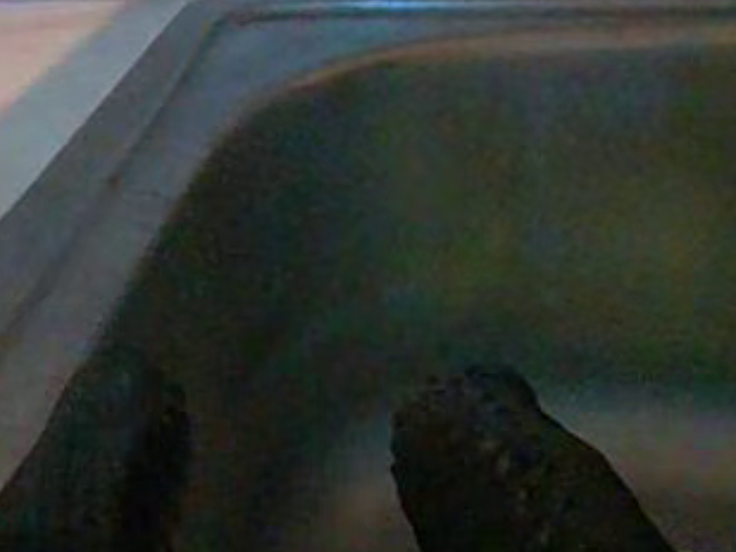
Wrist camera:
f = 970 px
How far from the camera would you say the spot at (127, 63) is? (in inches) Digits only. 12.1
Which is the far one, the spot at (422, 300) or the spot at (25, 362)? spot at (422, 300)
Which of these two is further from the camera: the spot at (496, 453), the spot at (568, 300)? spot at (568, 300)
What's the spatial distance between the spot at (422, 300) and the spot at (275, 343)? (in inches) Digits only. 2.6
I want to know how far the spot at (101, 174) is from the camera. (in inches) Digits only. 8.9
Find the distance between the spot at (275, 343) and the camera. (in inches) Digits only. 11.9
If I drew a straight line from the spot at (101, 174) to the spot at (25, 362), how long would it be? (in inches) Digits only. 3.1
